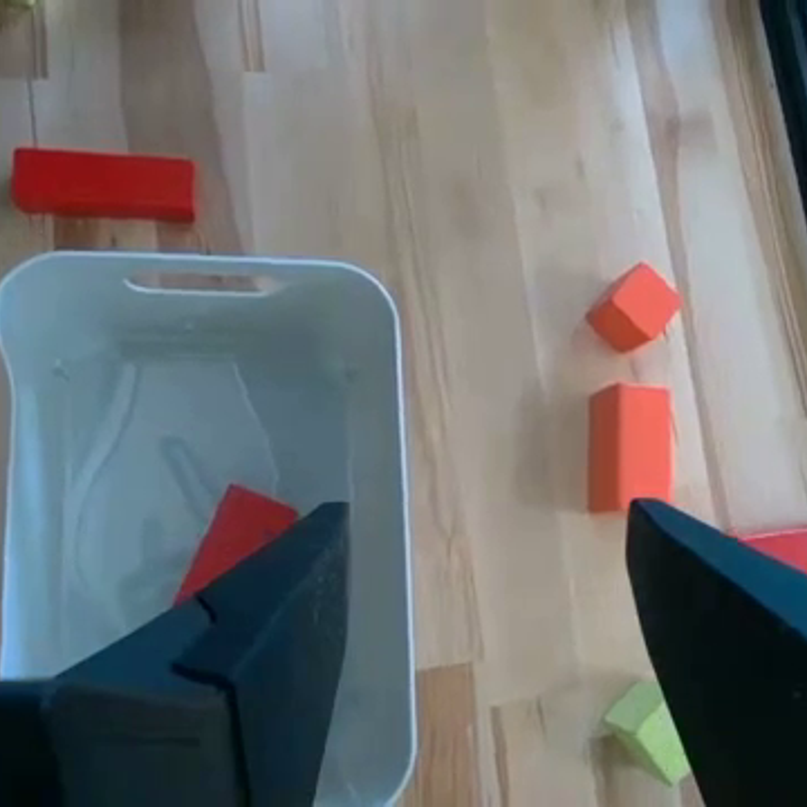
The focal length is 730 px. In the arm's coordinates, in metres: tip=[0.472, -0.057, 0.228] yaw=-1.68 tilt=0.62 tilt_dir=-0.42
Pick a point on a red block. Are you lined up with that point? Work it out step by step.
Red block: at (232, 539)
Where the gripper would land if lowered straight down: (340, 560)
Gap right in the picture ≈ -0.048 m
Gap up in the picture ≈ 0.008 m
Picture right, in the arm's axes = (cos(yaw), sin(yaw)) = (cos(-1.68), sin(-1.68)) = (-0.109, -0.994)
Picture up, in the arm's axes = (-sin(yaw), cos(yaw)) = (0.994, -0.109)
Move = gap right × picture right + gap up × picture up = -0.048 × (-0.109, -0.994) + 0.008 × (0.994, -0.109) = (0.013, 0.047) m
New position = tip + move = (0.472, -0.057) + (0.013, 0.047) = (0.485, -0.010) m
Distance to move = √(0.013² + 0.047²) = 0.049 m
Lined up (within 0.02 m)? 0.049 ≥ 0.02, so no
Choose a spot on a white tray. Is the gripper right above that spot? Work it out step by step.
White tray: at (348, 427)
Where the gripper would land if lowered straight down: (340, 560)
Gap right in the picture ≈ 0.001 m
Gap up in the picture ≈ 0.062 m
Picture right, in the arm's axes = (cos(yaw), sin(yaw)) = (cos(-1.68), sin(-1.68)) = (-0.109, -0.994)
Picture up, in the arm's axes = (-sin(yaw), cos(yaw)) = (0.994, -0.109)
Move = gap right × picture right + gap up × picture up = 0.001 × (-0.109, -0.994) + 0.062 × (0.994, -0.109) = (0.062, -0.008) m
New position = tip + move = (0.472, -0.057) + (0.062, -0.008) = (0.534, -0.065) m
Distance to move = √(0.062² + (-0.008)²) = 0.063 m
Lined up (within 0.02 m)? 0.063 ≥ 0.02, so no
